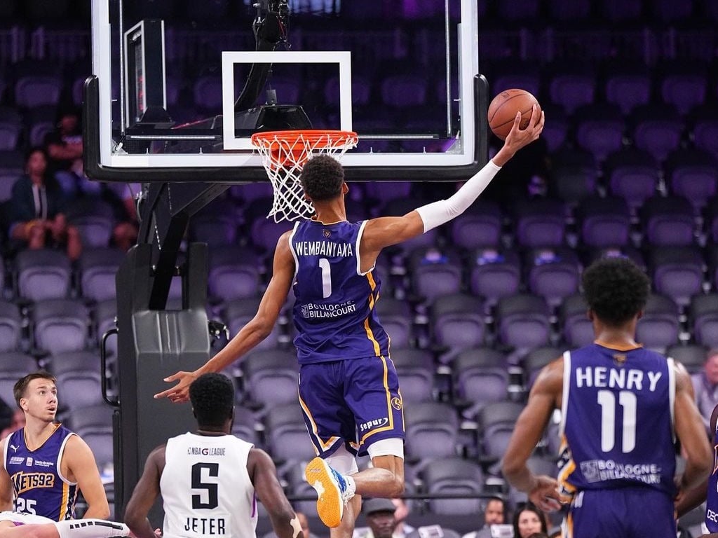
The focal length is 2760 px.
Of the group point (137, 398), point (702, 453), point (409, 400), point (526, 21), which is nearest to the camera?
point (702, 453)

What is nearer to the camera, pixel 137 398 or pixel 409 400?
pixel 137 398

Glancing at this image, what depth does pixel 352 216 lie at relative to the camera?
25203 millimetres

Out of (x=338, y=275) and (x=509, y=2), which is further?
(x=509, y=2)

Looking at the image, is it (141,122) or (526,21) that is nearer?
(141,122)

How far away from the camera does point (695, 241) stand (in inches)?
1039

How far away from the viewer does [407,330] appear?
918 inches

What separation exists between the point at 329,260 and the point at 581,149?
53.7 feet

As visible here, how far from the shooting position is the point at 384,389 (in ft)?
40.0

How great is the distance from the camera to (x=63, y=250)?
24306 mm

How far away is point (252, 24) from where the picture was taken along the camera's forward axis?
14608 mm

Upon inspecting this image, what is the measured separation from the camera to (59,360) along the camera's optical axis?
21.7 metres

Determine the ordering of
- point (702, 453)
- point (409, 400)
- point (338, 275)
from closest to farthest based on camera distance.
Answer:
point (702, 453), point (338, 275), point (409, 400)

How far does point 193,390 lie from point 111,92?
112 inches

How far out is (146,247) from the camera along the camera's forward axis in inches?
590

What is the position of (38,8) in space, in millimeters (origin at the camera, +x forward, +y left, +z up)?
(30241, 3511, 2857)

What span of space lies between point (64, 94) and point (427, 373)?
243 inches

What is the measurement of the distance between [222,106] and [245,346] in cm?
221

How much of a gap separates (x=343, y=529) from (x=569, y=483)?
3.27 m

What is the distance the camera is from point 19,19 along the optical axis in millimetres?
29710

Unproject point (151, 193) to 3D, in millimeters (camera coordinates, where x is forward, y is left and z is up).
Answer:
(15114, 1139, 413)

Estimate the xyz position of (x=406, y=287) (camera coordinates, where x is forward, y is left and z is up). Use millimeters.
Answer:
(25173, -432, -170)

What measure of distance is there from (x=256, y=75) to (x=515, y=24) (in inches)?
666
